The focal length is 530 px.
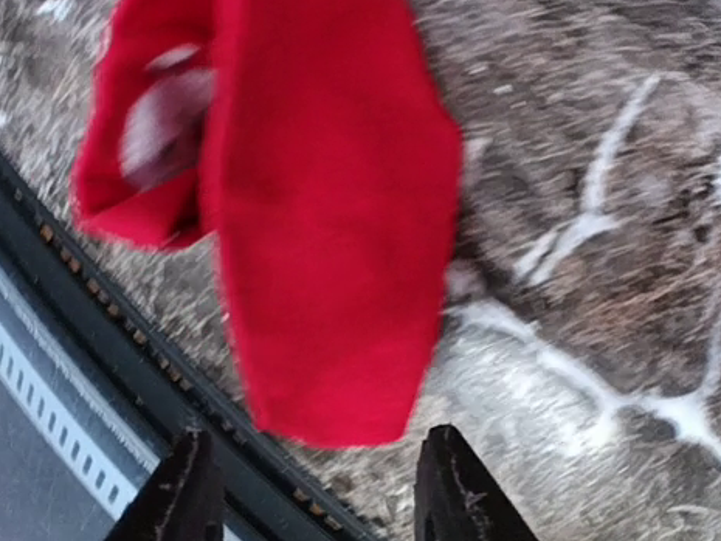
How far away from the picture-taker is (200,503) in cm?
6.6

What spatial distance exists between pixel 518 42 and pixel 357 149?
0.195ft

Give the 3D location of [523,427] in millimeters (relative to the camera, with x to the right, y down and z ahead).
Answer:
(52, 49, 159)

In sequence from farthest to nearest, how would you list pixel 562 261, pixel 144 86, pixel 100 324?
pixel 100 324 → pixel 562 261 → pixel 144 86

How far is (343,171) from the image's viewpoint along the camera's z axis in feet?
0.408

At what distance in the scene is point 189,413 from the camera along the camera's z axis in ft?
0.692

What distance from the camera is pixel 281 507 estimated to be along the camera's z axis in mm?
202

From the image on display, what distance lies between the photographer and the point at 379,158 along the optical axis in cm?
13.0

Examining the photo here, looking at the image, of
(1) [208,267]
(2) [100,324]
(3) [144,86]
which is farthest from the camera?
(2) [100,324]

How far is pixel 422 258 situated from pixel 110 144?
0.084 metres

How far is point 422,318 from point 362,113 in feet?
0.188

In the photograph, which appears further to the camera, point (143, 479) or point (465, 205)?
point (143, 479)

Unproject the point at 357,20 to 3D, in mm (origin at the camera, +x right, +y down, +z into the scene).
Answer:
(0, -61, 120)

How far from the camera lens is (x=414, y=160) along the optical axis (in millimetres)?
137

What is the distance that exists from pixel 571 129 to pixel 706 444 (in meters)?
0.105

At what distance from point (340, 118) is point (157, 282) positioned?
120 millimetres

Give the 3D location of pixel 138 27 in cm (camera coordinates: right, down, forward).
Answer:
(-4.5, -5.1, 9.5)

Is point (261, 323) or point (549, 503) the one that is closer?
point (261, 323)

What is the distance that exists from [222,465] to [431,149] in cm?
15.6

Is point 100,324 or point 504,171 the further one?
point 100,324

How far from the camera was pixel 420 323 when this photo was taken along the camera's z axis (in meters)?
0.146

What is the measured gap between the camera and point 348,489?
0.189 metres

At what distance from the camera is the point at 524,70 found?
0.139 metres
